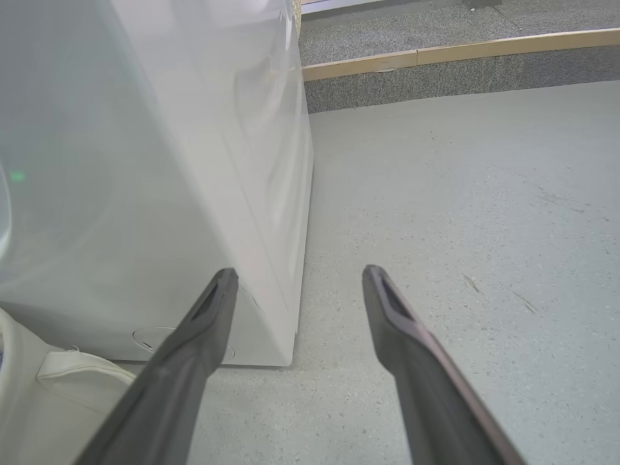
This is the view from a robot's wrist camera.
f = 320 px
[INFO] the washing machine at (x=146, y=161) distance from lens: 6 inches
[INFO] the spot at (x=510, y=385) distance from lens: 14 inches
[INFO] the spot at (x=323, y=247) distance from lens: 20 inches
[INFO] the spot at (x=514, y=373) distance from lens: 14 inches
